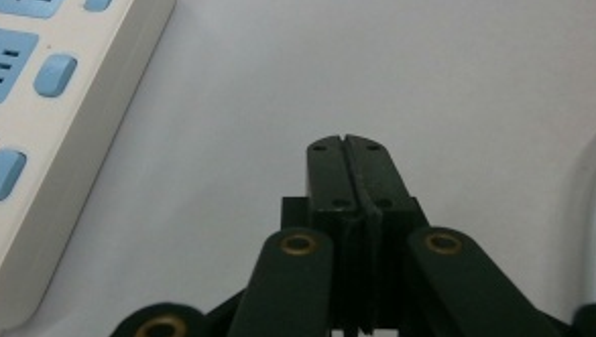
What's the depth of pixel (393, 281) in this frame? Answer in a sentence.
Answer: The depth of pixel (393, 281) is 82 millimeters.
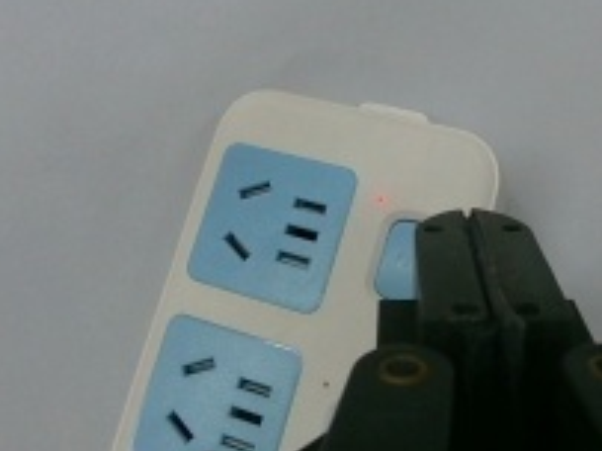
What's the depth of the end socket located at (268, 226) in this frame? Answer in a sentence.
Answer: The depth of the end socket located at (268, 226) is 152 millimeters.
